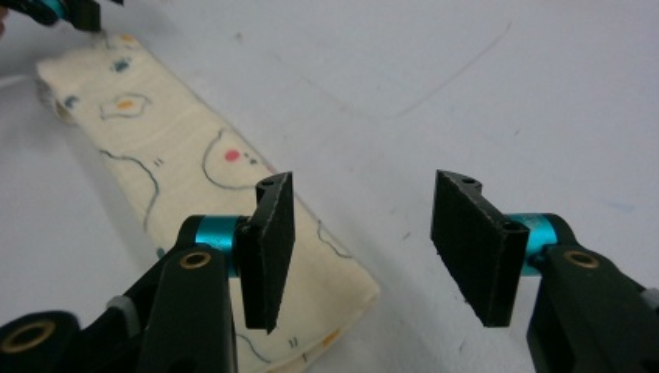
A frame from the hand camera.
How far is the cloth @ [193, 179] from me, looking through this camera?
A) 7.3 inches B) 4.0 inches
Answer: A
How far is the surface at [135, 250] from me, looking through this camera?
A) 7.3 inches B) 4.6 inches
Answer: A
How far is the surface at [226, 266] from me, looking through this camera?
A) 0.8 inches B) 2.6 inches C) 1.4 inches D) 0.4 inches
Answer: B
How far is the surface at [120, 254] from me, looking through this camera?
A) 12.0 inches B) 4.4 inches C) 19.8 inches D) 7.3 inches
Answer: D
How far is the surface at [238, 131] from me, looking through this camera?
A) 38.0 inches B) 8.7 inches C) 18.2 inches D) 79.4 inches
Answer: B
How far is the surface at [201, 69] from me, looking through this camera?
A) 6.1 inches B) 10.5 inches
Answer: B
